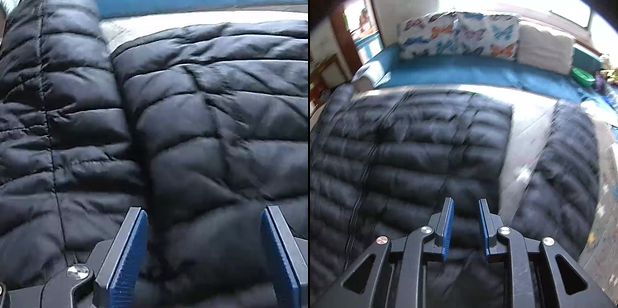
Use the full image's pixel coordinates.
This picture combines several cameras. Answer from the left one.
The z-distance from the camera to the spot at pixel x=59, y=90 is 23.8 centimetres.
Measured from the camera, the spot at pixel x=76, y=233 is 17.2 centimetres away.
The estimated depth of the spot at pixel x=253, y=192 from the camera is 18.6 centimetres.
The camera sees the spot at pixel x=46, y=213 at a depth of 18.2 centimetres.
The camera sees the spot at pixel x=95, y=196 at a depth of 19.5 centimetres.
